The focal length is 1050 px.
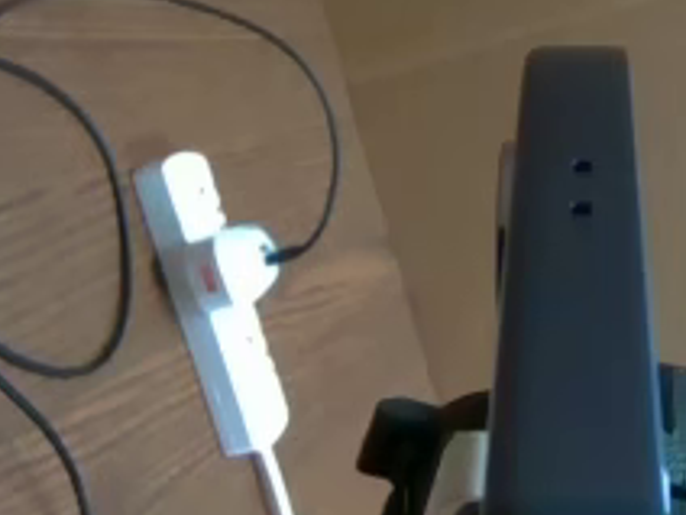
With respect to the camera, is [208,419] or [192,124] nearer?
[208,419]

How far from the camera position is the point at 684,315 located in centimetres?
101.5

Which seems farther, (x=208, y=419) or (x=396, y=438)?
(x=208, y=419)

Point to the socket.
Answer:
(221, 328)

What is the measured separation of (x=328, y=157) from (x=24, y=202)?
41.8 cm

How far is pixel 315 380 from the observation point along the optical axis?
0.894m

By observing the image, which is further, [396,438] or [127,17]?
[127,17]

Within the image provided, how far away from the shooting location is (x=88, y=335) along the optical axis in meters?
0.663

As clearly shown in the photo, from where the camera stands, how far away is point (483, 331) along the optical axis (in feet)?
3.595

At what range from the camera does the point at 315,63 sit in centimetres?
103.9

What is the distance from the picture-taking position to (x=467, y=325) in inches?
43.32

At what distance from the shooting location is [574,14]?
0.995 m

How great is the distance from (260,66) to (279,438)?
31.8 cm

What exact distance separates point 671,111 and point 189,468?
0.555 m

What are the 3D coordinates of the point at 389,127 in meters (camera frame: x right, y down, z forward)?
(0.050, -0.132, 1.086)

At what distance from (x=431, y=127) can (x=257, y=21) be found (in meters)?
0.218

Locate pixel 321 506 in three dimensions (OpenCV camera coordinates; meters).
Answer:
(-0.011, 0.193, 0.859)

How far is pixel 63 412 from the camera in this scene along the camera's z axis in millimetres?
630
